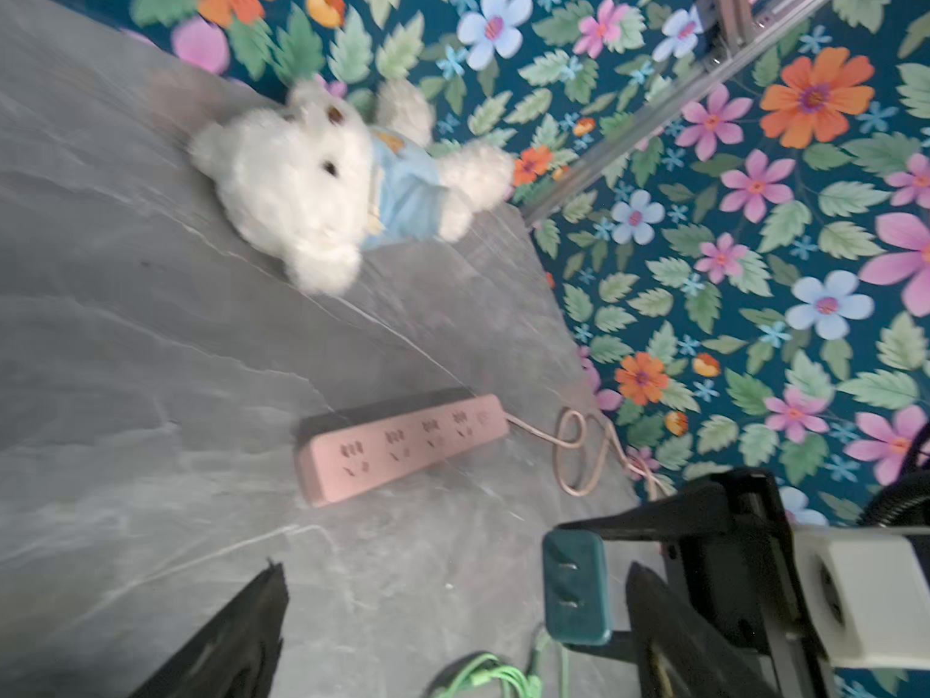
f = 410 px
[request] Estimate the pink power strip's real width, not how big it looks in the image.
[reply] About 1.7 inches
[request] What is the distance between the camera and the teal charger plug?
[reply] About 6.8 inches
